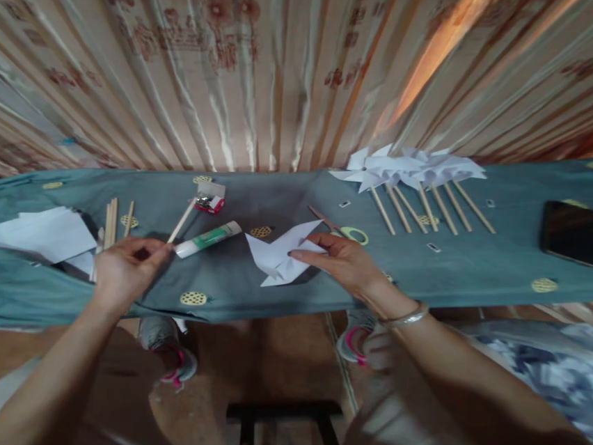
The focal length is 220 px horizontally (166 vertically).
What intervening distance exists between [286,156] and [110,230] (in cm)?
52.7

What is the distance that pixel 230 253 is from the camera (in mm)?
365

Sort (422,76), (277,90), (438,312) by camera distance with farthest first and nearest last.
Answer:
(438,312)
(422,76)
(277,90)

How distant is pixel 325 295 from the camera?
1.138 ft

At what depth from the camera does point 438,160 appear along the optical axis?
19.11 inches

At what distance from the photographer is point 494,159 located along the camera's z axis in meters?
0.906

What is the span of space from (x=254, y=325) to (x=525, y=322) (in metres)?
0.606

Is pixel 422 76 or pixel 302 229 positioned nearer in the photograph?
pixel 302 229

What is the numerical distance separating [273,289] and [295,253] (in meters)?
0.109

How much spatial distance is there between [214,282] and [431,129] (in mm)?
813

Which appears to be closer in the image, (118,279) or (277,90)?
(118,279)

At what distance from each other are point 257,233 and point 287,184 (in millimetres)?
155

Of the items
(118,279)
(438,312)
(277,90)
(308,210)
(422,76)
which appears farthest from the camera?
(438,312)

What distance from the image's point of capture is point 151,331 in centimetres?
57.0

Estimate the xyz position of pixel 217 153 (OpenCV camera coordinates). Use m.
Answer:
(-0.221, -0.251, 0.602)

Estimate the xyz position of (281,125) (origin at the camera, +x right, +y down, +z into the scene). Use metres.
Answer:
(-0.042, -0.321, 0.583)

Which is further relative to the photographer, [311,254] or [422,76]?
[422,76]

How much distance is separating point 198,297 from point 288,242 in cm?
18.0

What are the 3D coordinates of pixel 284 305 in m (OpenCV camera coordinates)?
(-0.021, 0.173, 0.340)

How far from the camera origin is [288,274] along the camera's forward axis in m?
0.289

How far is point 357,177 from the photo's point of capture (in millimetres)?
487

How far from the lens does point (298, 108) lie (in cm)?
56.2

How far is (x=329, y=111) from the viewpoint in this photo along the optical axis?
1.951 feet
